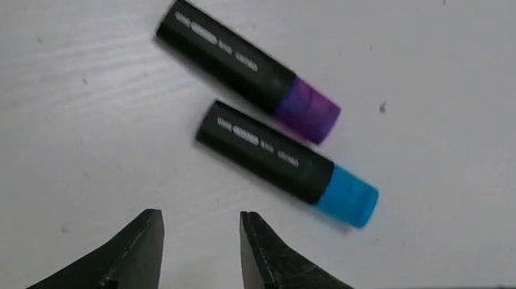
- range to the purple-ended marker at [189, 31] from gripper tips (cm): 10.8
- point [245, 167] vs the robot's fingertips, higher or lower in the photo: higher
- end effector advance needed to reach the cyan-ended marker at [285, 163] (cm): 6.1
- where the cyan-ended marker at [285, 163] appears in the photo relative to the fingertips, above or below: above
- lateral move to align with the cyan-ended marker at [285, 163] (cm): 4.1 right
